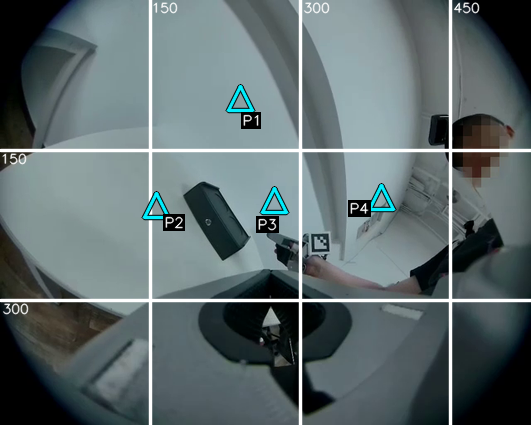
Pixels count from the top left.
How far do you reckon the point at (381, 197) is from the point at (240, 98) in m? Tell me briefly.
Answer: They're about 1.450 m apart.
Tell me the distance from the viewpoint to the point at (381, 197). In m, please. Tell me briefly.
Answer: That's 1.006 m.
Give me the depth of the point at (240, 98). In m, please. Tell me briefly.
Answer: It's roughly 0.421 m from the lens.
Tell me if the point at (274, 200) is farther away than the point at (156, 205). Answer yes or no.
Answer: Yes.
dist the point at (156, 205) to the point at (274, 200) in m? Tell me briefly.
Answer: It comes to 0.622 m.
